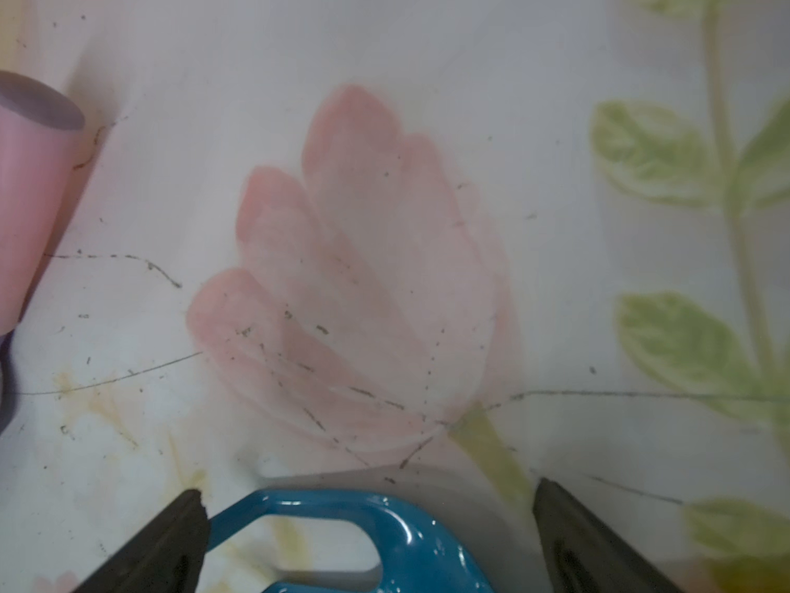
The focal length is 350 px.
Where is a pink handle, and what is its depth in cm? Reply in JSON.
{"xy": [28, 123], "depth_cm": 10.7}
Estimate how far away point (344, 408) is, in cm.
11.3
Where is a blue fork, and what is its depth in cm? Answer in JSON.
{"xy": [432, 589], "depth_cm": 10.4}
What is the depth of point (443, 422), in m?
0.104
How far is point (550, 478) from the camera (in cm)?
9.6
